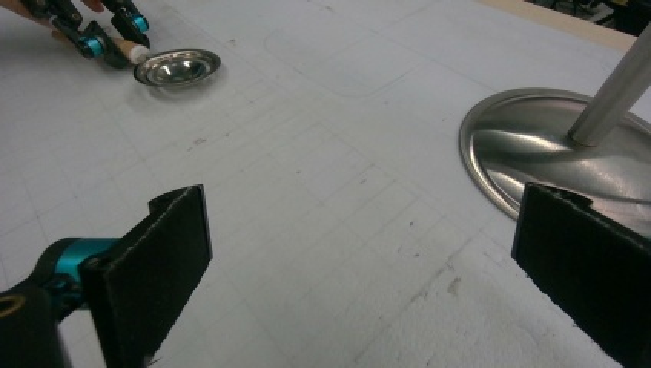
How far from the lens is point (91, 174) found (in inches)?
9.36

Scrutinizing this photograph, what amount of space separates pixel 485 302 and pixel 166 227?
162 mm

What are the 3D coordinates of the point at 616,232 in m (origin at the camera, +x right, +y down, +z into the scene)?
(0.054, 0.009, 0.062)

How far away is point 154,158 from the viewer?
244mm

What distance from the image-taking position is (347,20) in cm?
36.0

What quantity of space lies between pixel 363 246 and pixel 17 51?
417 mm

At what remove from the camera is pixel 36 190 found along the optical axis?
0.230 metres

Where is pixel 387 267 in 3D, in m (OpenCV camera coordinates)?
(0.035, 0.046, 0.184)

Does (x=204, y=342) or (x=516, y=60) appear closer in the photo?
(x=204, y=342)

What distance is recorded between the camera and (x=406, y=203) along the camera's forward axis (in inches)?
8.27

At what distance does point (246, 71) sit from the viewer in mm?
308

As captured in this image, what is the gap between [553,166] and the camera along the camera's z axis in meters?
0.211

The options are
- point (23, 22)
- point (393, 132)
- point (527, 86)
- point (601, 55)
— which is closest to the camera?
point (393, 132)

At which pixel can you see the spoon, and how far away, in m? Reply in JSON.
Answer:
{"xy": [178, 66], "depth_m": 0.306}

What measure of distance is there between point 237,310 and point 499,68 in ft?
0.945

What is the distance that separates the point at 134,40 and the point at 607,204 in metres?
0.392

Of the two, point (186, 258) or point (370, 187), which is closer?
point (186, 258)

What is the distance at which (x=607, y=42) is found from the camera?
31.8cm
